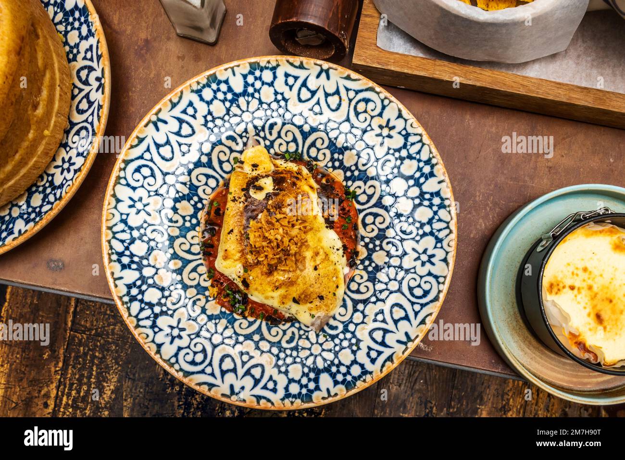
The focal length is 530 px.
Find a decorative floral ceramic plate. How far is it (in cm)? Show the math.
Location: (200, 166)
Opposite edges: (107, 271), (450, 191)
Size in pixels = √((450 − 107)² + (271 − 191)²) = 352 px
True size ≈ 27.8 cm
Depth = focal length × true size / size in pixels = 530 × 27.8 / 352 = 41.9 cm
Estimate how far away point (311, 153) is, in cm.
44.7
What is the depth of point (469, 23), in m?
0.380
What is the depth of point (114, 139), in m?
0.449
